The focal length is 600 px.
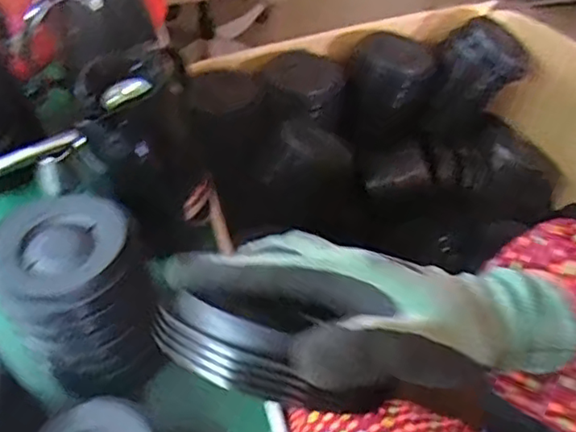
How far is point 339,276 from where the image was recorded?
0.291 m

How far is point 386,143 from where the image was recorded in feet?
3.046

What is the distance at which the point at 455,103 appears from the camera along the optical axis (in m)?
0.962

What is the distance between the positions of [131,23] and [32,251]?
31.4 centimetres

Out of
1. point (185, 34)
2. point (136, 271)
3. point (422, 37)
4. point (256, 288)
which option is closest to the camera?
point (256, 288)

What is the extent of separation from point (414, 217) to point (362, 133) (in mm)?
153

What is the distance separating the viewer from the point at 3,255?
48.8 centimetres

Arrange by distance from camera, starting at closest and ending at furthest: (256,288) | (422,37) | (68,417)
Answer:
(256,288)
(68,417)
(422,37)

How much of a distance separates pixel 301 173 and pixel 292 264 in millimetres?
618

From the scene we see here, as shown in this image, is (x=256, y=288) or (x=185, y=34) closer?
(x=256, y=288)

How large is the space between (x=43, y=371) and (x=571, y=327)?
45.9 centimetres

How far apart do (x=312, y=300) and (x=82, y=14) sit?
51.1 cm

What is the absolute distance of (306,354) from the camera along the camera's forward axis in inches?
9.58

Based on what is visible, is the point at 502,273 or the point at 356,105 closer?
the point at 502,273

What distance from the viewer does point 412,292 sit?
289 mm

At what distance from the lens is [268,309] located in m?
0.298

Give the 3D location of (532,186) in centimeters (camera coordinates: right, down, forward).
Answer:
(39.0, -4.7, 97.2)

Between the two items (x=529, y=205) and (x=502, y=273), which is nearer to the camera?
(x=502, y=273)

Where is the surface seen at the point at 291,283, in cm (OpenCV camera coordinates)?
(0.1, 3.3, 29.2)

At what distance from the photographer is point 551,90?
0.950 m

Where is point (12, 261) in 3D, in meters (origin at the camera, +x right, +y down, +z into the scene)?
(-0.226, 0.037, 0.485)

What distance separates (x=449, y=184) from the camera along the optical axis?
95.2 centimetres

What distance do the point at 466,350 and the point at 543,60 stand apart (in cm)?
81.3
